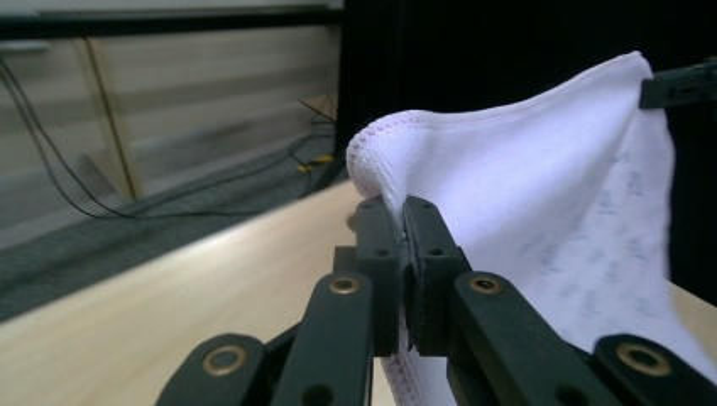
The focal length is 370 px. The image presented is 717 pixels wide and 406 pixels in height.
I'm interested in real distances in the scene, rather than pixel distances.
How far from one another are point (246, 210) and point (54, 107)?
671mm

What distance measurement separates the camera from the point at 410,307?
8.8 centimetres

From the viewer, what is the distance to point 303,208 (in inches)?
19.45

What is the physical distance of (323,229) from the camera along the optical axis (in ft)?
1.532

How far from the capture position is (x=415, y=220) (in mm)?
94

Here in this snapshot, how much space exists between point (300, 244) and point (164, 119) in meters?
1.160

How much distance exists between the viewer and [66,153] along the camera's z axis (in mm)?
1146

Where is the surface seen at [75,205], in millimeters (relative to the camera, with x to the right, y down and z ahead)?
(-1017, 8, 1306)

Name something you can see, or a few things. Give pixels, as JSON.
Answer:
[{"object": "hemmed towel", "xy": [526, 178]}]

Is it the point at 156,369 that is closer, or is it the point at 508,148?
the point at 508,148

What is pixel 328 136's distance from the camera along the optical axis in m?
2.065

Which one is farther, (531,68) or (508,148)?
(531,68)

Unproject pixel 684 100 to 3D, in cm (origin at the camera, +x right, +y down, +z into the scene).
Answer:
(24.9, -7.9, 27.9)

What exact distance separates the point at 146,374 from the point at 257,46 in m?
1.433

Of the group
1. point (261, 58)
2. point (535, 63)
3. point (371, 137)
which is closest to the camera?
point (371, 137)

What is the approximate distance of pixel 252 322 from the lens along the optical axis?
0.350 m

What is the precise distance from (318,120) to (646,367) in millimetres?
2185

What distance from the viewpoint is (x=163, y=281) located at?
0.373 m
